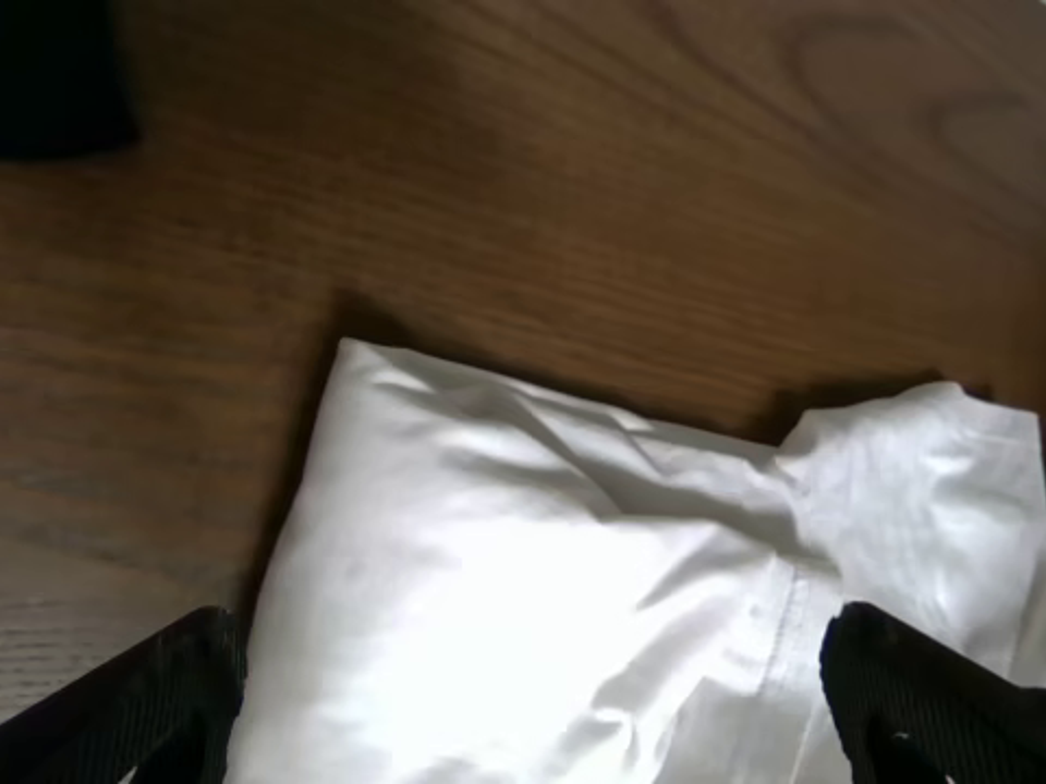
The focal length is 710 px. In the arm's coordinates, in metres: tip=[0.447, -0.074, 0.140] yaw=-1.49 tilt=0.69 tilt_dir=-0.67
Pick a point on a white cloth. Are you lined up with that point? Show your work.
White cloth: at (567, 569)
Where the gripper would land if it went straight down: (324, 521)
Error right in the image ≈ 0.072 m
Error up in the image ≈ -0.018 m
Image right, in the arm's axes = (cos(yaw), sin(yaw)) = (cos(-1.49), sin(-1.49)) = (0.081, -0.997)
Image up, in the arm's axes = (-sin(yaw), cos(yaw)) = (0.997, 0.081)
Move = error right × image right + error up × image up = 0.072 × (0.081, -0.997) + (-0.018) × (0.997, 0.081) = (-0.012, -0.073) m
Goal = tip + move = (0.447, -0.074) + (-0.012, -0.073) = (0.435, -0.147) m
Length of the move = √((-0.012)² + (-0.073)²) = 0.074 m
Lined up (within 0.02 m)? 0.074 ≥ 0.02, so no
